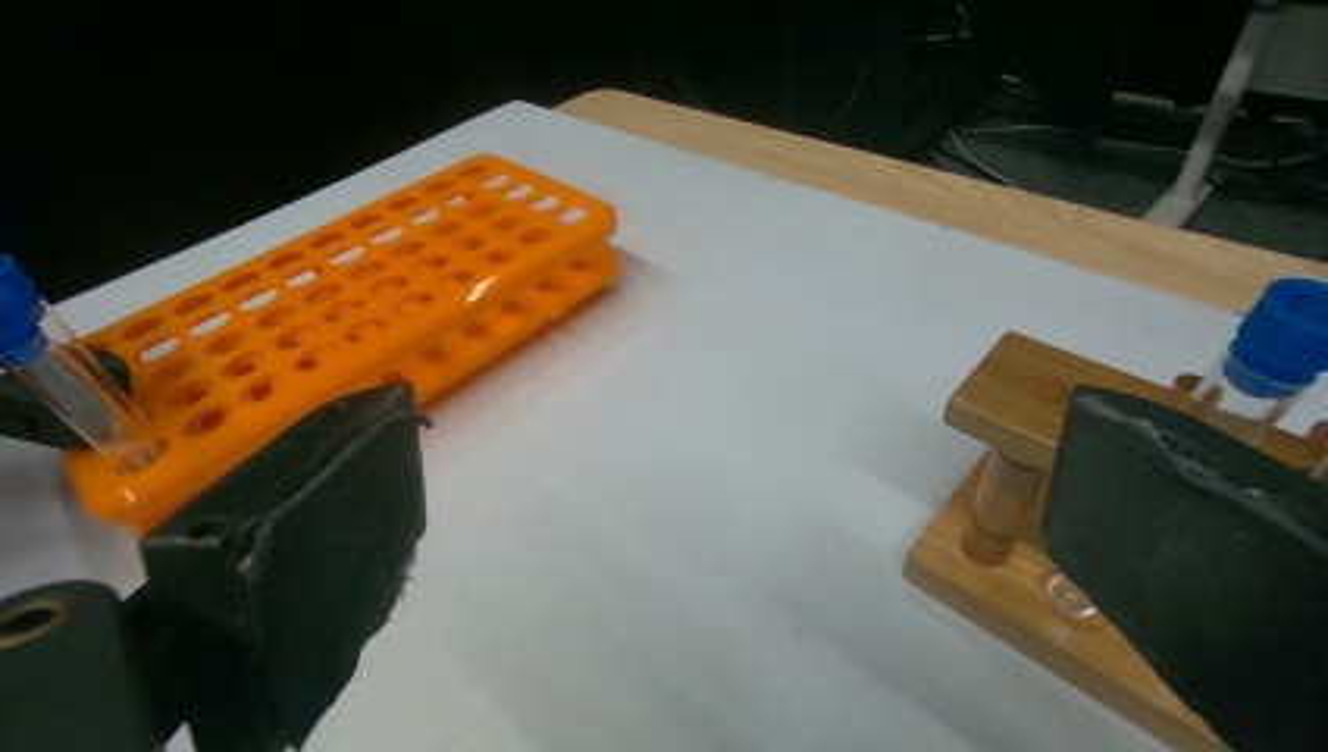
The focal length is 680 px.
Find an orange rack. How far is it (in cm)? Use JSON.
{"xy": [393, 299], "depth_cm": 30.0}
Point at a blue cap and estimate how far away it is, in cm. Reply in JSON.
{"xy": [1279, 349], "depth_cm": 12.5}
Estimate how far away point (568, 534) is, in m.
0.26
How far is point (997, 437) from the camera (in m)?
0.16
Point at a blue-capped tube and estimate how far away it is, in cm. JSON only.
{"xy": [48, 358], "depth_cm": 20.9}
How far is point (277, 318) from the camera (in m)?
0.30
